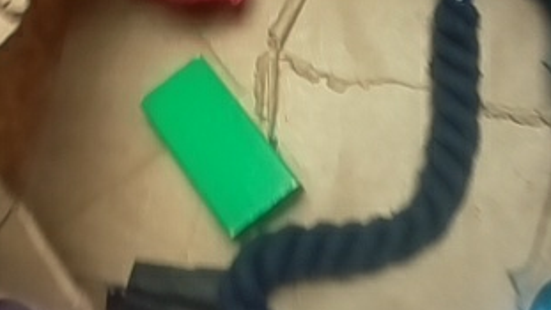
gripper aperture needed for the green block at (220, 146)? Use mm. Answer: 29 mm.
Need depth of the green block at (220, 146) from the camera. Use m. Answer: 0.197 m.
